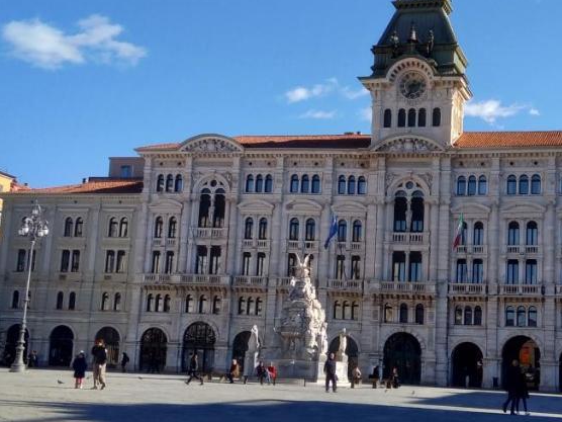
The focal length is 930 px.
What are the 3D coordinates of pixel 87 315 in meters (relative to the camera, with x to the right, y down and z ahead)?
(-14.68, 7.93, 73.45)

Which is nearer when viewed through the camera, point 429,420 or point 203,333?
point 429,420

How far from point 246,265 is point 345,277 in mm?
7802

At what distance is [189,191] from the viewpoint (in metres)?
72.2

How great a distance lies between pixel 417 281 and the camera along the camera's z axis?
218 ft

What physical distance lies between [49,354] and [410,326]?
92.1ft

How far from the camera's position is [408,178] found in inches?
2667

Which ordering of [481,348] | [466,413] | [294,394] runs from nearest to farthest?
[466,413] < [294,394] < [481,348]

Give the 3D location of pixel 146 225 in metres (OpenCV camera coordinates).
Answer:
(-10.21, 1.06, 72.75)

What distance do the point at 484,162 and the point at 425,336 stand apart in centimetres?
1322

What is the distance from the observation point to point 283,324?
5250 centimetres

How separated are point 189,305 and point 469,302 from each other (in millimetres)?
20961

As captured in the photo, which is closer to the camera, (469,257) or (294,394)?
(294,394)

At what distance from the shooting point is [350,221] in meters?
68.6

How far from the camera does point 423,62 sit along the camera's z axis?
68497mm

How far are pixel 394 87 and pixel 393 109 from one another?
66.3 inches

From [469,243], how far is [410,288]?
5337 millimetres

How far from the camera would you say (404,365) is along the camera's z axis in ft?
217

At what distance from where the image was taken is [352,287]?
66.9 m

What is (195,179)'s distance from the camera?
72.4 metres

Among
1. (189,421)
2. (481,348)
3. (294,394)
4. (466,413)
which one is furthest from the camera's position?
(481,348)

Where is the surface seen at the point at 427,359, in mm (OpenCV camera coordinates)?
(10212, 10375, 64859)

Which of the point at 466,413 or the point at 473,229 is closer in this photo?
the point at 466,413
